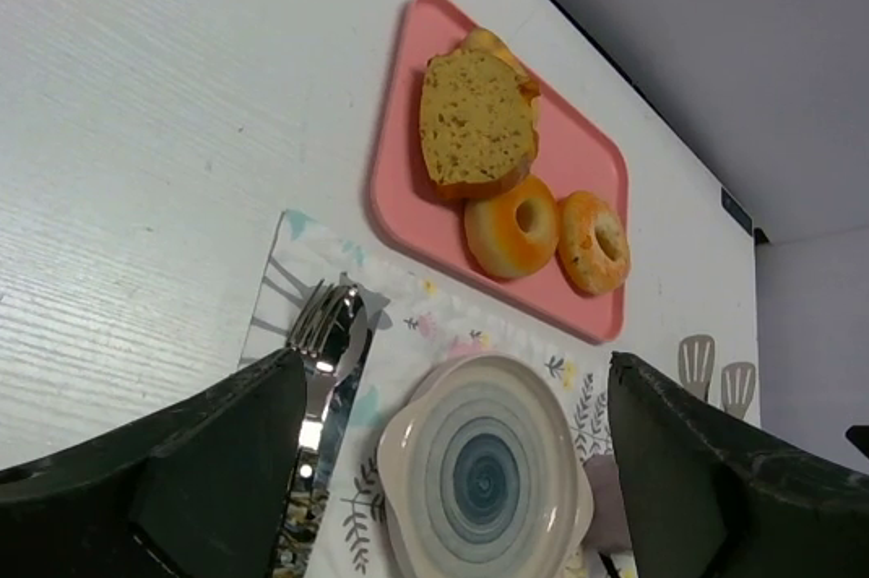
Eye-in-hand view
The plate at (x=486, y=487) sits 45.9 cm from the camera.
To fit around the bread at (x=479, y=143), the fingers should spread 8.2 cm.
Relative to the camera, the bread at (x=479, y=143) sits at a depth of 45.6 cm.
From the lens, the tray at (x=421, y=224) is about 46.6 cm away.
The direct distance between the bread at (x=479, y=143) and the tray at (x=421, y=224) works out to 7.2 cm.
